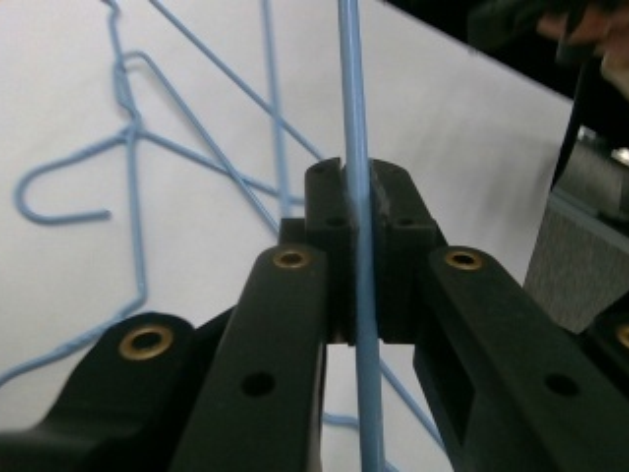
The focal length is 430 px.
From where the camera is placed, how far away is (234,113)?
1.187 feet

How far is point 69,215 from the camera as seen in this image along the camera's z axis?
284 millimetres

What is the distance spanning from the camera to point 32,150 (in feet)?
0.994

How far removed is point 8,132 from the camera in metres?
0.306

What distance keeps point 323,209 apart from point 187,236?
0.218m

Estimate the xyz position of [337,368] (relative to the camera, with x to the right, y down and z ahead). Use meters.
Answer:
(0.015, 0.084, 0.271)

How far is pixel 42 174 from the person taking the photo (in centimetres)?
29.6

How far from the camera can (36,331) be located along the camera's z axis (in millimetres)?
246

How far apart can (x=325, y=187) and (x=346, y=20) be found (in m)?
0.047

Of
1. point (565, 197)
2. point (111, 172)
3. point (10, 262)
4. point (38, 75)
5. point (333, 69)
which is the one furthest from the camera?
point (565, 197)

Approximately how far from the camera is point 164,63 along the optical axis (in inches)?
14.67

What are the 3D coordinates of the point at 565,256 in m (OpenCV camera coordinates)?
(0.724, 0.060, 1.201)

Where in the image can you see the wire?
(358,244)

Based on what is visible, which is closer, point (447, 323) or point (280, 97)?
point (447, 323)

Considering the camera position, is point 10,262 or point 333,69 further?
point 333,69

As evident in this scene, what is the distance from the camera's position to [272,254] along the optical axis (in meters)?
0.082

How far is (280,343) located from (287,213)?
26.4 cm

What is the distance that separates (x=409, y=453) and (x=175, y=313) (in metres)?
0.166
